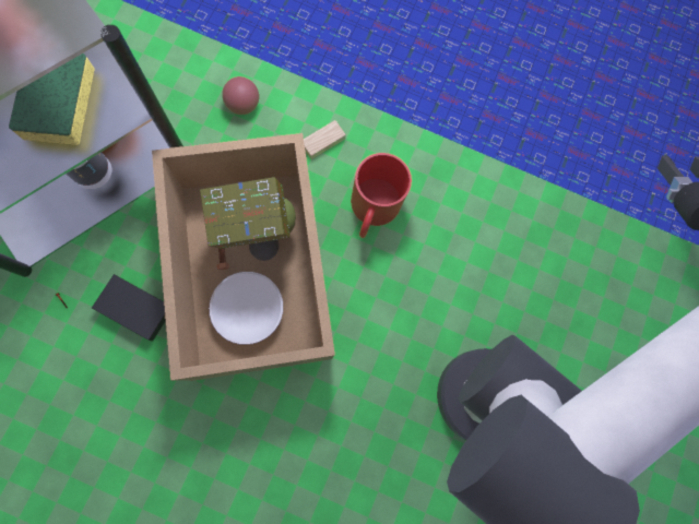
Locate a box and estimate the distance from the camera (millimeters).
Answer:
(131, 308), 766 millimeters

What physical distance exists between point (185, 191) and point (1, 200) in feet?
0.815

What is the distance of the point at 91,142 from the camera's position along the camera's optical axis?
664mm

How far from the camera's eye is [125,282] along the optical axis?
773mm

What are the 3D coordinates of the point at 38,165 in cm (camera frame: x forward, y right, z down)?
(65.4, -37.4, -11.6)

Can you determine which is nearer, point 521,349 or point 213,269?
point 521,349

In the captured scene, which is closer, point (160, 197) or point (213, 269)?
point (160, 197)

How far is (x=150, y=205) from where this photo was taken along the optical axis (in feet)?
2.701

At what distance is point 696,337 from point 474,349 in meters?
0.322

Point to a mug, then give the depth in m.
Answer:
[381, 188], 0.849 m

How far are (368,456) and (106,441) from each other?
0.362 m

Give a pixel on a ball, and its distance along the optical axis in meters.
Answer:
(264,250), 0.775 meters

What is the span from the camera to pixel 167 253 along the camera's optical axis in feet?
2.257

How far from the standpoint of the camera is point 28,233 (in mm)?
797

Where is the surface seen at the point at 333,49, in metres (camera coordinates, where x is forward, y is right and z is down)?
(1.818, -0.053, -0.711)

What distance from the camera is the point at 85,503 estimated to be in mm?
728

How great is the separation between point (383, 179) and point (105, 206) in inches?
16.66

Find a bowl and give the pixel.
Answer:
(246, 308)

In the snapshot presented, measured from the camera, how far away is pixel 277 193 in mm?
687

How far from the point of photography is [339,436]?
0.768 m
